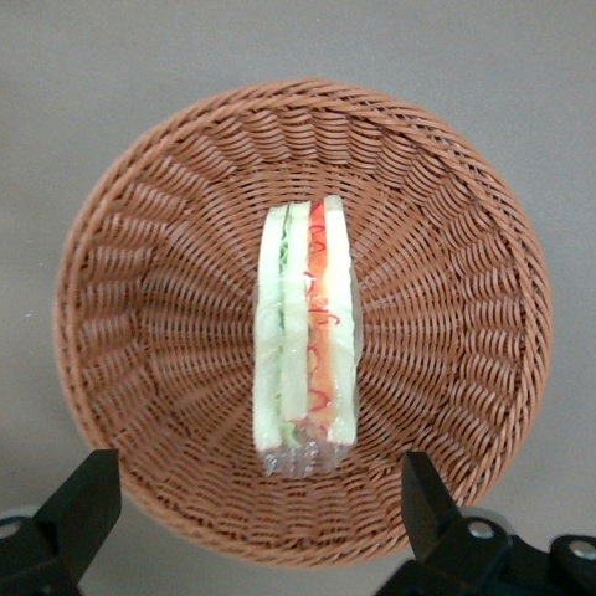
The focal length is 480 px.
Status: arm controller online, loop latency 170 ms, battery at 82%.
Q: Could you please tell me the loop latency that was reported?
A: It is 170 ms.
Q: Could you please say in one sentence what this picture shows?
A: A wrapped sandwich lies in a round brown wicker basket on a grey surface, with two black gripper fingers at the bottom edge.
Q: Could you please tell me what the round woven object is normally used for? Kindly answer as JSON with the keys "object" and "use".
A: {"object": "wicker basket", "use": "holding or serving items such as bread, fruit or other food"}
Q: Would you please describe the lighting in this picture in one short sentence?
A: The lighting is soft and fairly even, without harsh shadows.
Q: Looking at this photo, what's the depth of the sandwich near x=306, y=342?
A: 231mm
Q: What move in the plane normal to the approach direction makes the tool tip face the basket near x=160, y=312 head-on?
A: 81mm left, 20mm up
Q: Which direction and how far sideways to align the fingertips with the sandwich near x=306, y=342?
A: 15mm right
